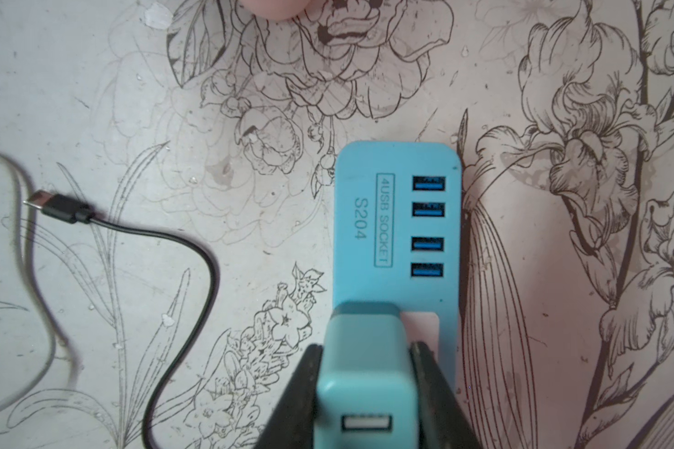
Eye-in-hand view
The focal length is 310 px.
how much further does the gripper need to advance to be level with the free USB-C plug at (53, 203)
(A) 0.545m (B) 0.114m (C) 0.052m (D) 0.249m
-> C
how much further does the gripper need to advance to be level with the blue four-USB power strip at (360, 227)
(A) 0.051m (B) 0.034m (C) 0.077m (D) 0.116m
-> B
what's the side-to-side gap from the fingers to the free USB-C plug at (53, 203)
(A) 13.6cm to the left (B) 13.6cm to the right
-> A
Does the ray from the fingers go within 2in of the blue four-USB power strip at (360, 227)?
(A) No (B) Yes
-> B
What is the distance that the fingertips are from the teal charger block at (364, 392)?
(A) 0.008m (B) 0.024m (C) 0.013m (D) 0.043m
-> B
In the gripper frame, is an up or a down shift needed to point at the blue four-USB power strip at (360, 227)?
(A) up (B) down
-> A
